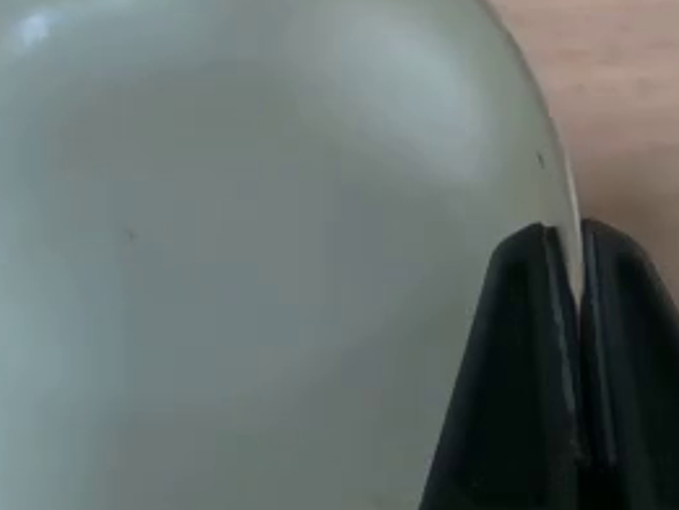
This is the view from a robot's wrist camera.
Question: What distance is the dish at (120, 274) from the camera at in inches? Digits only.
Answer: 7

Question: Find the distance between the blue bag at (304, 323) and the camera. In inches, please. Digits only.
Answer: blue bag not found

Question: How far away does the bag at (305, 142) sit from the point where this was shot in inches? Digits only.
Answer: not in frame

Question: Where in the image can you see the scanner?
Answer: not found

